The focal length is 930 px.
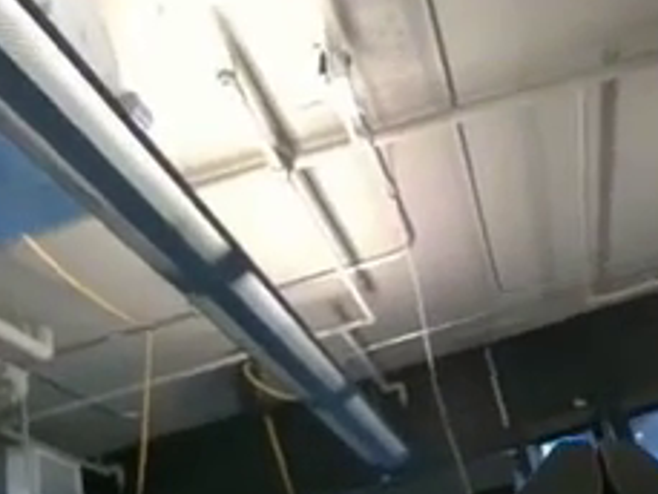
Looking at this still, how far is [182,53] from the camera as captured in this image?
112.06 inches

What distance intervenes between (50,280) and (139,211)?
1.778 meters

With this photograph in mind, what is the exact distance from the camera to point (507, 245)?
4.082 m

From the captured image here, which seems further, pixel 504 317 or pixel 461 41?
pixel 504 317

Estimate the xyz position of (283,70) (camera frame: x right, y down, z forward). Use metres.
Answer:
(-0.124, -0.537, 2.979)

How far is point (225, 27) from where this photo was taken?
2.787 m

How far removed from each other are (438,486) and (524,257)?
4.027ft

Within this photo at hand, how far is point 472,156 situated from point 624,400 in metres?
1.769

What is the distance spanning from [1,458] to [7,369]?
2.303ft

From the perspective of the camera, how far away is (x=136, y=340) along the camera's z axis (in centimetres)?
421.2

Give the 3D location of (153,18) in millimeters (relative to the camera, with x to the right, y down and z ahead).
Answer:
(-454, -615, 2718)

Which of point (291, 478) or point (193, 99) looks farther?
point (291, 478)

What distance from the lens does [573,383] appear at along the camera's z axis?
462.2 cm

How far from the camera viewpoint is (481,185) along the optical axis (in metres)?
3.669

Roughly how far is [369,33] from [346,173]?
0.662 meters

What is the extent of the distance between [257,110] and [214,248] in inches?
33.41

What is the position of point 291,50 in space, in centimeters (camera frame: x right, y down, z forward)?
(-9.5, -58.5, 291.2)

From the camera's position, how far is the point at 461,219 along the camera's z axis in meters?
3.836

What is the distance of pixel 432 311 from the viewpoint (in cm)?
443.1

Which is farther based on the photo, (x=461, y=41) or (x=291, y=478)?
(x=291, y=478)

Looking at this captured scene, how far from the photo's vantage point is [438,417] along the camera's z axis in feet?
15.399
